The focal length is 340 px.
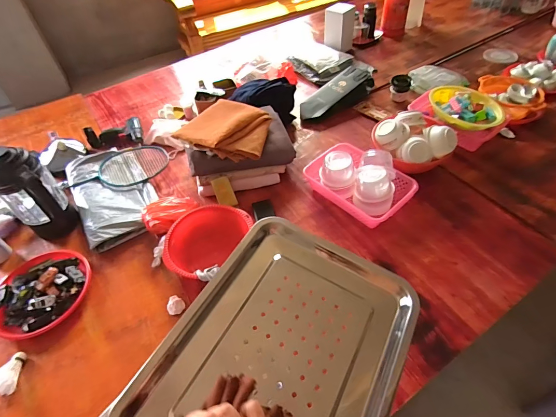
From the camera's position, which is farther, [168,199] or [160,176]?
[160,176]

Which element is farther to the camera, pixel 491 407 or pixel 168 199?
pixel 491 407

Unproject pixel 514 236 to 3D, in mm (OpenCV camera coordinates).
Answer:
(641, 77, 913)

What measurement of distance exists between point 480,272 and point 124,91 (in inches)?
65.19

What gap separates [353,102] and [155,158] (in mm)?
816

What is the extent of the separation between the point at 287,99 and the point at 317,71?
1.082ft

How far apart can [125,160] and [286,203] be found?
0.63 m

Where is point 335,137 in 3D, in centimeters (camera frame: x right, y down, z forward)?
(21.5, -26.4, 125.6)

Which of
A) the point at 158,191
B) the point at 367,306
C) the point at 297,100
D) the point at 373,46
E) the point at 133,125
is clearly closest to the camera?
the point at 367,306

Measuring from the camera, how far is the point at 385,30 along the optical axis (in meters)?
1.76

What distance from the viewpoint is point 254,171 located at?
108.3 centimetres

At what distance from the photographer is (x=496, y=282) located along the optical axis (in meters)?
0.85

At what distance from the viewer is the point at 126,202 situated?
1099 millimetres

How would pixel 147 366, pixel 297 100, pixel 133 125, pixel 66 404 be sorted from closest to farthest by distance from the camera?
pixel 147 366 < pixel 66 404 < pixel 133 125 < pixel 297 100

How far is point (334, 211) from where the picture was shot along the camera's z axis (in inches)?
40.73

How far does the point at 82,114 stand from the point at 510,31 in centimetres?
219.3

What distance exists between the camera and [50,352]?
814 millimetres

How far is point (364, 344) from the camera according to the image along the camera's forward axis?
436mm

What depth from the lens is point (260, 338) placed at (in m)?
0.43

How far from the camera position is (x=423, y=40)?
5.415 ft

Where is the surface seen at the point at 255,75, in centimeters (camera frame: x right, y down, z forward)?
(-9.4, -56.6, 144.1)

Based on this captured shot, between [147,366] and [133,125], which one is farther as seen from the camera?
[133,125]

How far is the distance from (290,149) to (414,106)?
517 mm
